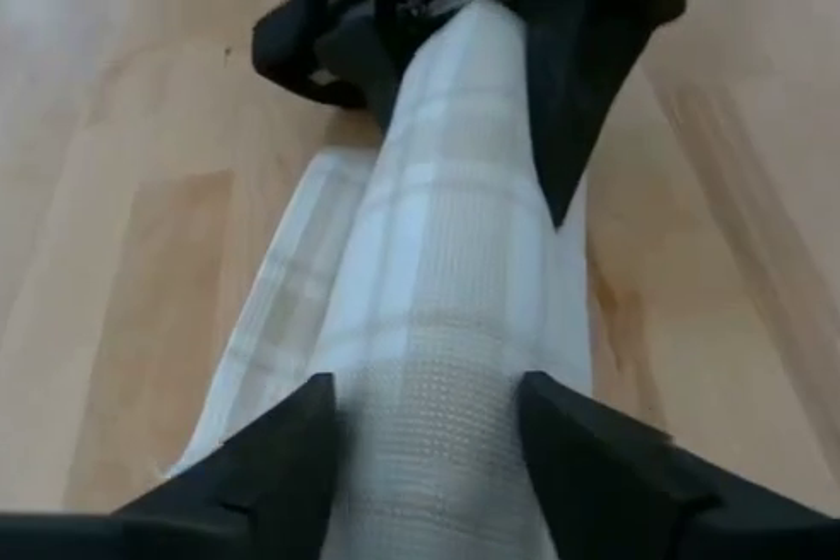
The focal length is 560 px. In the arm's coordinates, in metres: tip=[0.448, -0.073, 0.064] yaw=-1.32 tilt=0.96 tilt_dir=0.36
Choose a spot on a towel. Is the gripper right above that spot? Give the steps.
Towel: at (453, 308)
Spot straight below the gripper: (431, 409)
Gap right in the image ≈ 0.006 m
Gap up in the image ≈ 0.019 m
Image right, in the arm's axes = (cos(yaw), sin(yaw)) = (cos(-1.32), sin(-1.32)) = (0.248, -0.969)
Image up, in the arm's axes = (-sin(yaw), cos(yaw)) = (0.969, 0.248)
Move = gap right * image right + gap up * image up = 0.006 * (0.248, -0.969) + 0.019 * (0.969, 0.248) = (0.020, -0.001) m
Target = tip + move = (0.448, -0.073) + (0.020, -0.001) = (0.468, -0.074) m
Distance to move = sqrt(0.020^2 + (-0.001)^2) = 0.02002 m
Lined up (within 0.02 m)? 0.02002 >= 0.02, so no
